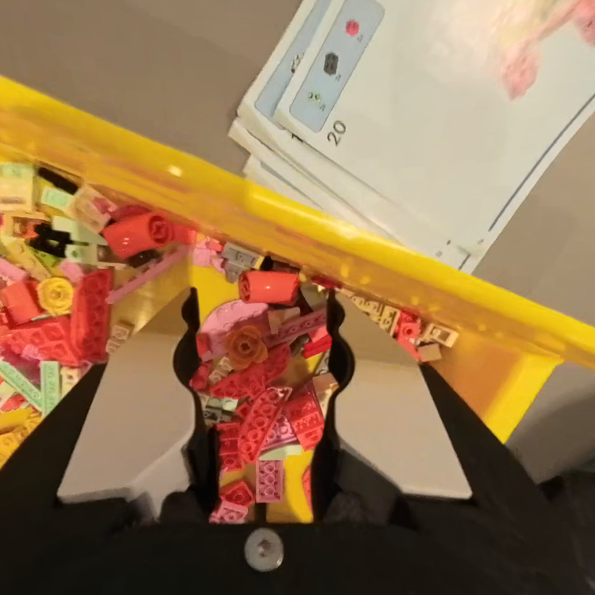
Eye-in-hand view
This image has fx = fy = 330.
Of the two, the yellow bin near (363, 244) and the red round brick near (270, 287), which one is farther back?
It's the red round brick.
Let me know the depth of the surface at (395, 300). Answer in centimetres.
12.8 centimetres.
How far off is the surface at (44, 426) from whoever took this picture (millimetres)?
About 66 millimetres from the camera.
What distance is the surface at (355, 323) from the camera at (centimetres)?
The depth is 11.2 centimetres.
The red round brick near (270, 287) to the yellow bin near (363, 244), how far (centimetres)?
approx 8.9 centimetres
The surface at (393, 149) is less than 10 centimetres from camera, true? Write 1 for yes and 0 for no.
0
